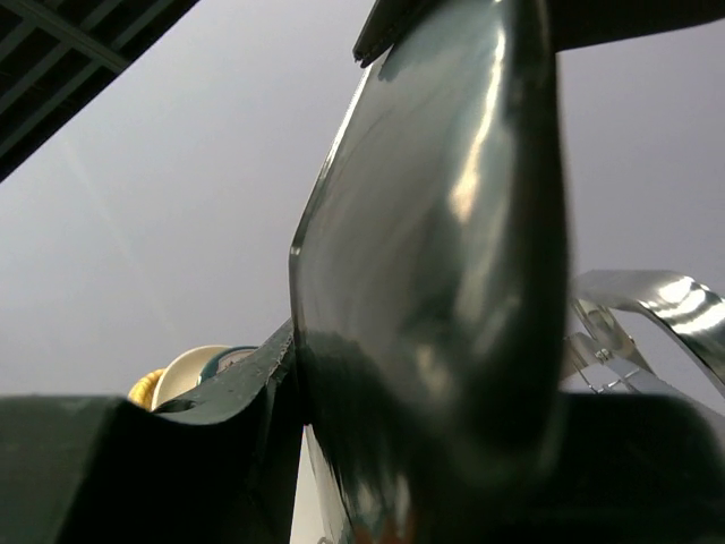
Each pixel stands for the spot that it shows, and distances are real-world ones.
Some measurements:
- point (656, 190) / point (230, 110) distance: 0.519 m
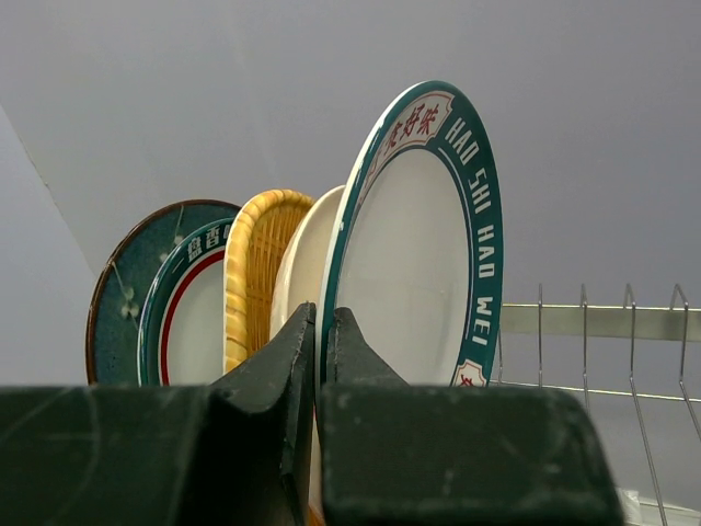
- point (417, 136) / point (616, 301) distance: 0.359 m
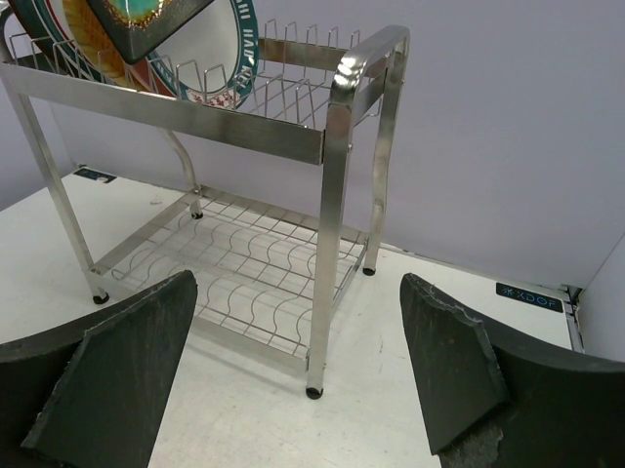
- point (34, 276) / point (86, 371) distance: 0.726 m
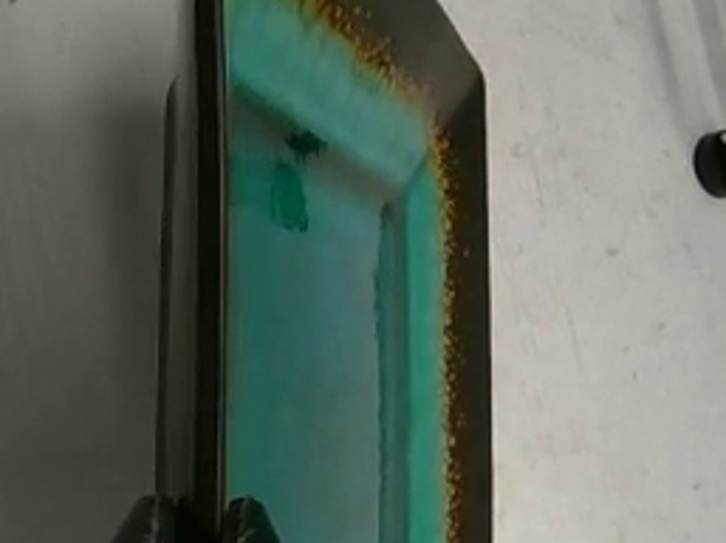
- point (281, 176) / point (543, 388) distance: 0.201 m
